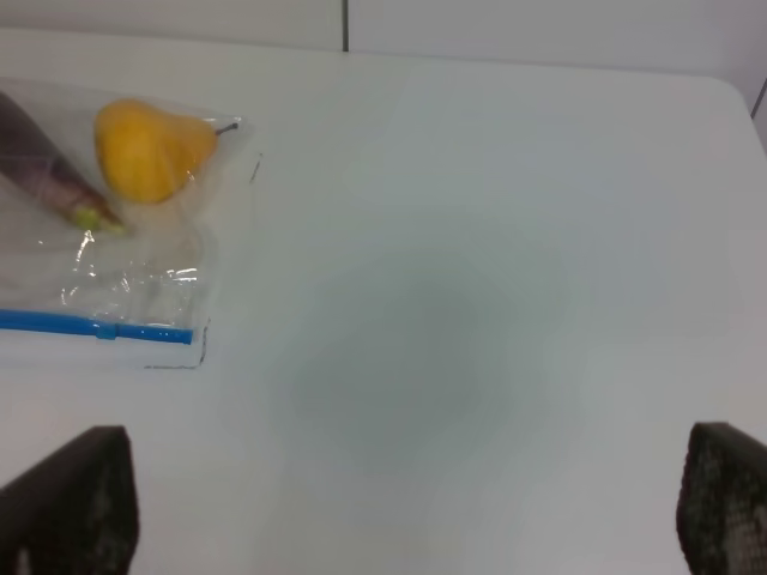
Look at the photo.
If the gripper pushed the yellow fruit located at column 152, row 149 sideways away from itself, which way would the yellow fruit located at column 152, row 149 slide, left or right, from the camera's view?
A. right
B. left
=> B
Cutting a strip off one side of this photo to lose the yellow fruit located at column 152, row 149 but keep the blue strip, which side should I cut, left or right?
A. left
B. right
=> B
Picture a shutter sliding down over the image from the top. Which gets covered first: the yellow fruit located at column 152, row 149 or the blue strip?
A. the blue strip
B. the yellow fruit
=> B
